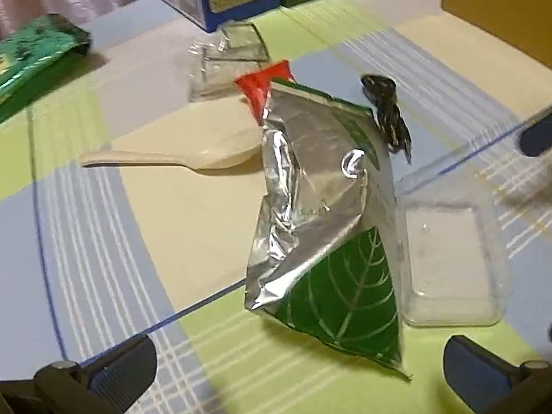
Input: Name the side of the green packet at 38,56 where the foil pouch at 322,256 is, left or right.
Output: right
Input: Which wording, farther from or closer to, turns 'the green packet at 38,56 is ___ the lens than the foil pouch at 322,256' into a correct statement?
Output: farther from
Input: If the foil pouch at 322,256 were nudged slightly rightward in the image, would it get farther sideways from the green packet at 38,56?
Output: yes
